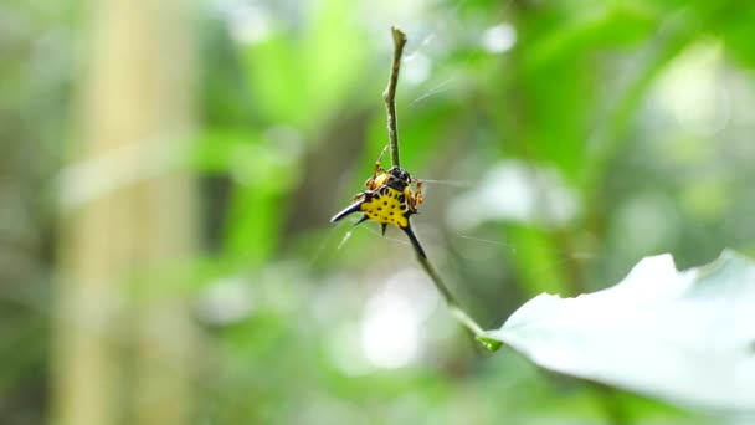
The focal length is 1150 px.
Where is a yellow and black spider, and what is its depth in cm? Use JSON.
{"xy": [388, 201], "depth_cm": 14.0}
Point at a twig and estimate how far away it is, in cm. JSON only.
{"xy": [395, 160], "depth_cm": 13.5}
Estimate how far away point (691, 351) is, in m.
0.093
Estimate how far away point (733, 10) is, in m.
0.184
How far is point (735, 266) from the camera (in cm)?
10.6
